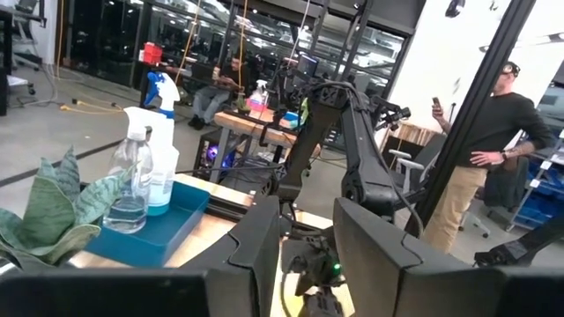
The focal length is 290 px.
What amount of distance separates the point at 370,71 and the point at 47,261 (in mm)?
5184

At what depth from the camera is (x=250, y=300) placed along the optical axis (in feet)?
0.180

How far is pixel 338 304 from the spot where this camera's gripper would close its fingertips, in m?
0.395

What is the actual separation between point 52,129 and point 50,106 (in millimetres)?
838

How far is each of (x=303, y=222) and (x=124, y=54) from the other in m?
5.160

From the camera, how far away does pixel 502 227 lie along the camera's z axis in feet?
12.991

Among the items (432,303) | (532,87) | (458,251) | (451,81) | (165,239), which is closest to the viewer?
(432,303)

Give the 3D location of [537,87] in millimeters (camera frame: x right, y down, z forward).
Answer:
(3162, -920, 3524)

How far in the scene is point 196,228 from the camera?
2.276 feet

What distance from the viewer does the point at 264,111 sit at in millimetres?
2430

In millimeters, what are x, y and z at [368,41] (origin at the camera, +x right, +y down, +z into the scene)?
(1448, -2037, 4842)

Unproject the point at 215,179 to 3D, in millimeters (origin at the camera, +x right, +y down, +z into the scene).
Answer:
(-577, 152, 2411)

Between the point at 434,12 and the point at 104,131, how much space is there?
491.4 centimetres

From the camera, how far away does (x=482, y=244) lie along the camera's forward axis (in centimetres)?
332.6

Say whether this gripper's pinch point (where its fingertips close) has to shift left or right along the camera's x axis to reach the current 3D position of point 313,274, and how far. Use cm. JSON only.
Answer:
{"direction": "right", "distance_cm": 3.8}

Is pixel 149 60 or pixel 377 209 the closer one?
pixel 377 209

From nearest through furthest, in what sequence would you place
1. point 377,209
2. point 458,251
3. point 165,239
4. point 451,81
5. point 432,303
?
point 432,303, point 377,209, point 165,239, point 458,251, point 451,81

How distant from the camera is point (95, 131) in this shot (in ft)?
10.822

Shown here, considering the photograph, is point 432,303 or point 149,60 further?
point 149,60

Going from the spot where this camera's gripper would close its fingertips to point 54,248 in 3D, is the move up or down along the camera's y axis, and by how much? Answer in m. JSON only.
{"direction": "down", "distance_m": 0.075}

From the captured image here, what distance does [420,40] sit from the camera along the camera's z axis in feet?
14.669

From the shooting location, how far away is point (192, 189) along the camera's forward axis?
0.741m

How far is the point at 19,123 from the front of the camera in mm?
2922

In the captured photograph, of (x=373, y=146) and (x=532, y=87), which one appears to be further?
(x=532, y=87)

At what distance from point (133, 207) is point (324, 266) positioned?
1.361 ft

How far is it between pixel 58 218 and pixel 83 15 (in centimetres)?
576.2

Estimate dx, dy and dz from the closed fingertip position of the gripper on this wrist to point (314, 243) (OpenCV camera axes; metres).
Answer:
(0.042, 0.121, 0.377)
